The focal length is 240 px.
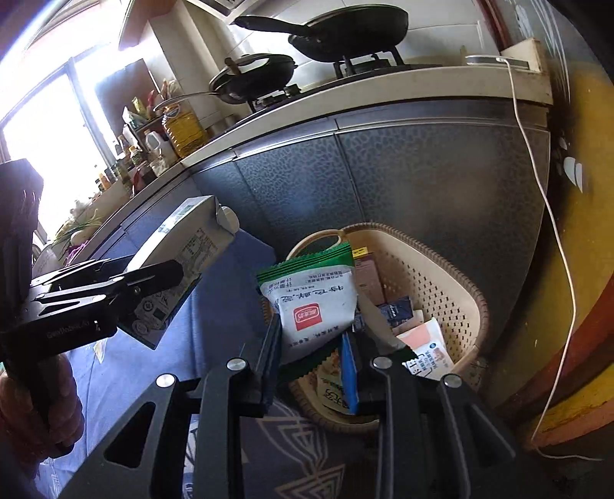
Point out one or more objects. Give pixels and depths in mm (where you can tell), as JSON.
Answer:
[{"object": "beige perforated basket", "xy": [438, 276], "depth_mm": 276}, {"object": "white cable", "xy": [555, 230]}]

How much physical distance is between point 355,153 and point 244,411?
17.02 inches

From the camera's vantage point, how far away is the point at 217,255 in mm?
173

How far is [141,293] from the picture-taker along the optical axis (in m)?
0.12

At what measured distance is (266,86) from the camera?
0.62 metres

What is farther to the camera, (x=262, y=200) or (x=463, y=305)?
(x=262, y=200)

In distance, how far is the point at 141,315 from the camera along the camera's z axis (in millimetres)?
127

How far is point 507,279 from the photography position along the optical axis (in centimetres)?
35.1

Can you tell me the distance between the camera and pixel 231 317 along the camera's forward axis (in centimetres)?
25.3

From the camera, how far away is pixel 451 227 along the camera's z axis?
14.93 inches

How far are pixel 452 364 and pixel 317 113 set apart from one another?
0.43 m

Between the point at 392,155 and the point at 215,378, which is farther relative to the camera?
the point at 392,155

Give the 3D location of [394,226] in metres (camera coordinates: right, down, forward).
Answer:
(0.180, -0.075, 0.471)

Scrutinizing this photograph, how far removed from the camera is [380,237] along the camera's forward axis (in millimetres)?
370

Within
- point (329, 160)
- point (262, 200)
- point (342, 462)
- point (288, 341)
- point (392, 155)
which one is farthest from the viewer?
point (262, 200)

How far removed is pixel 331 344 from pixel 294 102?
1.388 feet

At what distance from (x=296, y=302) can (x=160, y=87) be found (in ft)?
5.32

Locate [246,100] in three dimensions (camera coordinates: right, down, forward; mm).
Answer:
(-215, -560, 655)
